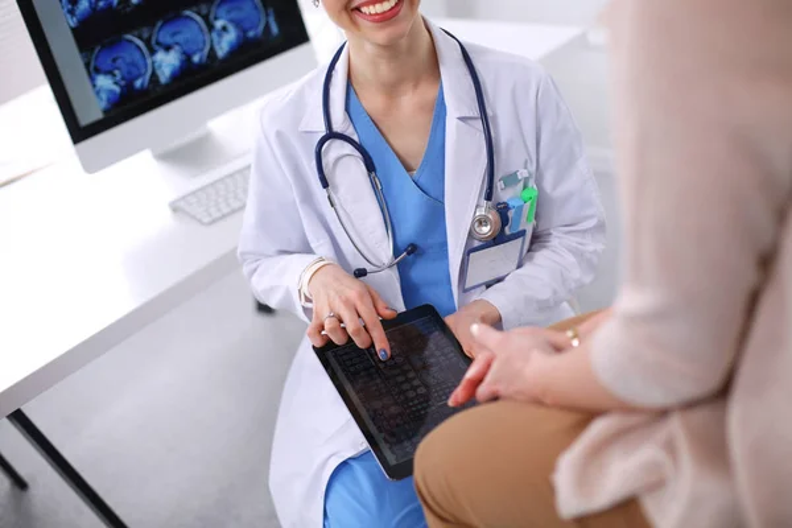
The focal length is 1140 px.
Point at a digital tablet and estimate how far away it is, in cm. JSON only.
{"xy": [399, 384], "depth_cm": 137.7}
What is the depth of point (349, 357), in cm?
142.3
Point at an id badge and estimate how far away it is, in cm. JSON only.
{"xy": [493, 260], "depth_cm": 151.8}
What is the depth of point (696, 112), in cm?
94.5
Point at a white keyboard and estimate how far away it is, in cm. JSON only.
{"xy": [215, 197], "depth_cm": 174.7}
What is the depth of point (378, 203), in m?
1.506
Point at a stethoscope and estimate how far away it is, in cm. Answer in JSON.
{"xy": [482, 211], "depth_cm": 148.0}
